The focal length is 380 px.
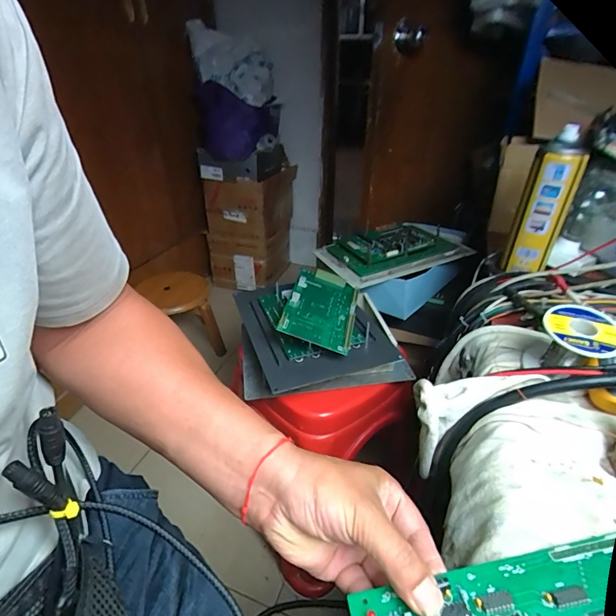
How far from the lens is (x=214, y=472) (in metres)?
0.270

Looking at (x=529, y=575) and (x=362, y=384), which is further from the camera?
(x=362, y=384)

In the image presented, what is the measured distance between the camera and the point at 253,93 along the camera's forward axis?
52.79 inches

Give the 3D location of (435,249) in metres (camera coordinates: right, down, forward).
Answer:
(0.280, -0.128, 0.829)

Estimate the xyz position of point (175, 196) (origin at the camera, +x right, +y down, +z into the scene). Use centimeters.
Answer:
(-53.1, -44.7, 151.7)

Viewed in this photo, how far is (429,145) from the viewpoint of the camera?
3.343 feet

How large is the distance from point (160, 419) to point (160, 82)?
4.465 feet

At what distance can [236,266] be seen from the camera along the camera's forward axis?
5.515 ft

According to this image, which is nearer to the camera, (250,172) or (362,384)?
(362,384)

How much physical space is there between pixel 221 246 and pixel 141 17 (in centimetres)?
80.9

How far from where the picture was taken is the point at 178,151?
1.419 m

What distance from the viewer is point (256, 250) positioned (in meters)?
1.620

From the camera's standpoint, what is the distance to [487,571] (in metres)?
0.238

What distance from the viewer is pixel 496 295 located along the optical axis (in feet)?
1.743

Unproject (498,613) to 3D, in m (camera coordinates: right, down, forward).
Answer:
(0.110, 0.176, 0.218)

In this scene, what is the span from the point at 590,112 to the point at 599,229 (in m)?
0.320

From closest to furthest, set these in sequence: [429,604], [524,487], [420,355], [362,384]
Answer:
[429,604] < [524,487] < [362,384] < [420,355]

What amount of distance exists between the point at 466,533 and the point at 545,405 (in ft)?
0.454

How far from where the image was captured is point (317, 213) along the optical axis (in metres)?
1.782

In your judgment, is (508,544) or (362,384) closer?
(508,544)

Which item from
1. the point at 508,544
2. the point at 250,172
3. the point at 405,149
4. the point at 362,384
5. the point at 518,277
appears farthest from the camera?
the point at 250,172

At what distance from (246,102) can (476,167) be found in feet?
2.711

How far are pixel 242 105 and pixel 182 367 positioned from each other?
129.6 centimetres
